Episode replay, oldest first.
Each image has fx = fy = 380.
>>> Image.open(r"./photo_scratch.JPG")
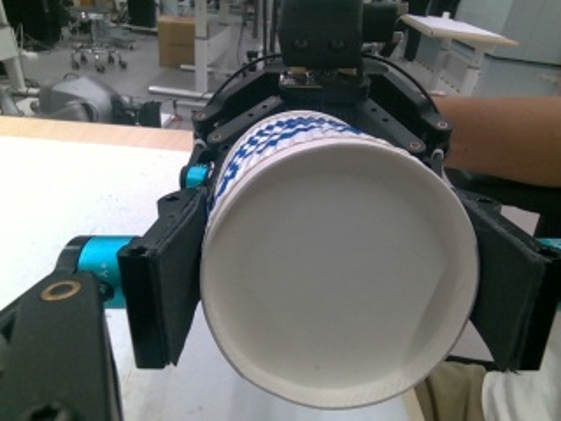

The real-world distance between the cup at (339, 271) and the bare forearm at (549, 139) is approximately 12.5 in.
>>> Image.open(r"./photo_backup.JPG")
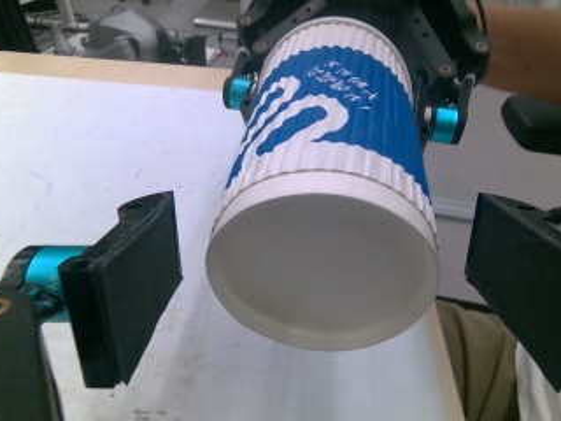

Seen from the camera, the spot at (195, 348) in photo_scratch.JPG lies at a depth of 9.7 in.
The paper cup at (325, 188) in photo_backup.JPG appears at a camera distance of 2.9 in.
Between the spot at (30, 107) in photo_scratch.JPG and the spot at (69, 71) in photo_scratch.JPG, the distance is 44.8 in.
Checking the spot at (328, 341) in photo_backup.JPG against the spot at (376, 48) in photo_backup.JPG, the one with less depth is the spot at (328, 341) in photo_backup.JPG.
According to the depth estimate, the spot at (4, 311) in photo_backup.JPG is 2.4 in from the camera.
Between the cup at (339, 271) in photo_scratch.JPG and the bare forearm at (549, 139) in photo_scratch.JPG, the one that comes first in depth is the cup.
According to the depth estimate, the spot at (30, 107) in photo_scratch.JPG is 78.1 in from the camera.
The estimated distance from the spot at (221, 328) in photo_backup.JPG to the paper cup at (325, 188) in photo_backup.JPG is 7.4 in.
